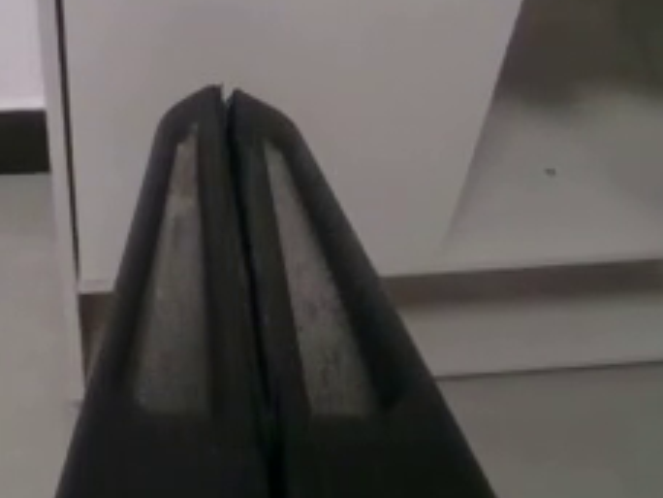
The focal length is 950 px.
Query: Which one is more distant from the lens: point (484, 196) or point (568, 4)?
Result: Point (568, 4).
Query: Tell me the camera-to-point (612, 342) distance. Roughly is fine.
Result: 71 centimetres.
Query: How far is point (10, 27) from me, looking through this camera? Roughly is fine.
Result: 64 centimetres.
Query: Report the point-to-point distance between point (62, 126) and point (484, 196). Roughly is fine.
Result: 29 centimetres.
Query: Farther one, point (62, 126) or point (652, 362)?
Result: Point (652, 362).
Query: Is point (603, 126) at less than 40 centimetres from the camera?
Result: No.
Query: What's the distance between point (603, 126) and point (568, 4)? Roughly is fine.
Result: 13 centimetres.
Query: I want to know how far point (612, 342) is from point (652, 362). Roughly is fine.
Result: 3 centimetres.
